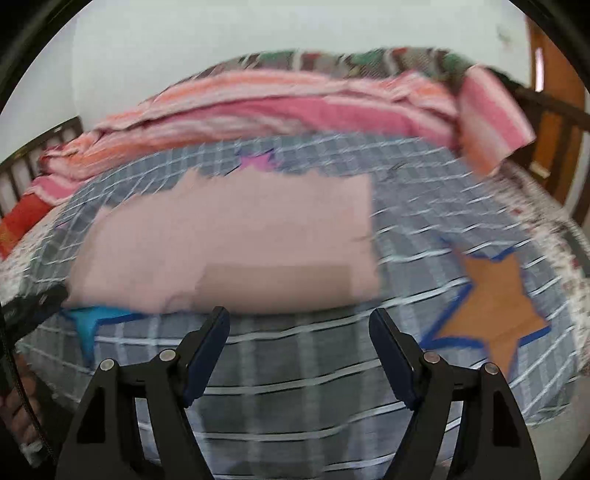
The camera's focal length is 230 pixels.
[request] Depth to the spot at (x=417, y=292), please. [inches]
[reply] It's about 6.4 in away.
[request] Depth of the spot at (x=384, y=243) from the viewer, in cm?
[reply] 19.9 cm from the camera.
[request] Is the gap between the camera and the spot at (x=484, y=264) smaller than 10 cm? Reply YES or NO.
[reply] NO
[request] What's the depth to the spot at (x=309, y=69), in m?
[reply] 0.476 m from the camera.
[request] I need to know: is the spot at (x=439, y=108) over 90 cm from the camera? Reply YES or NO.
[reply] NO
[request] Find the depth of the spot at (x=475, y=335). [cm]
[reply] Maybe 13.4 cm.
